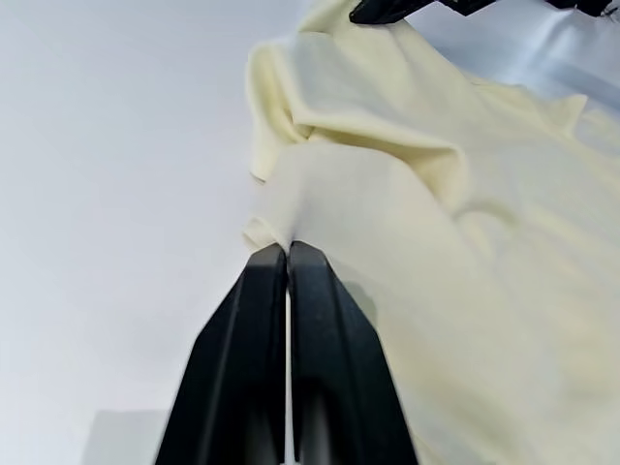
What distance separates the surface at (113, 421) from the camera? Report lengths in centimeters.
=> 8.9
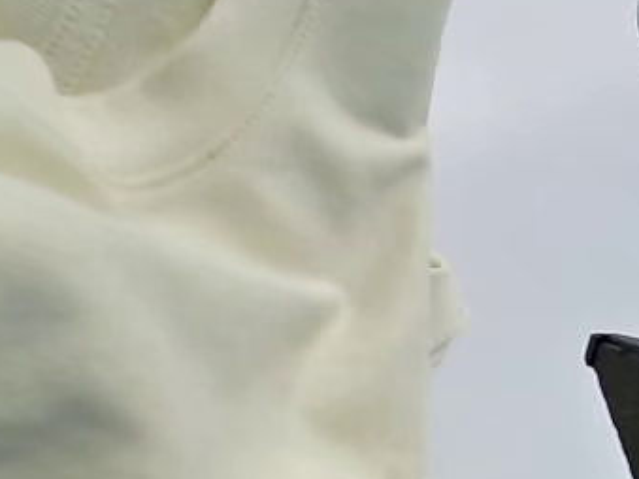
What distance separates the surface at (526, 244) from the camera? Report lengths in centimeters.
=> 21.7
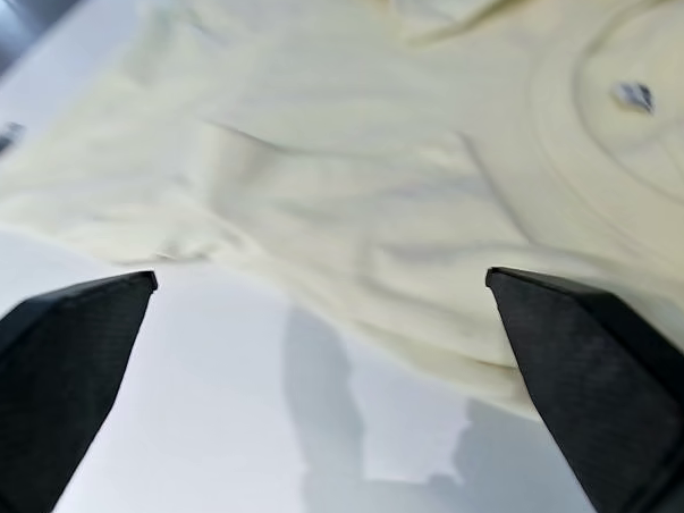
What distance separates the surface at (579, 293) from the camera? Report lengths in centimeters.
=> 6.5
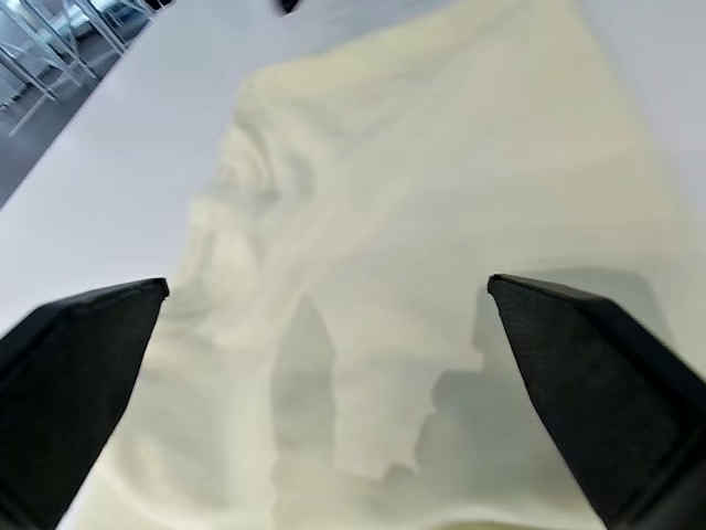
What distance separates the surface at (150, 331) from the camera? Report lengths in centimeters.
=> 9.4
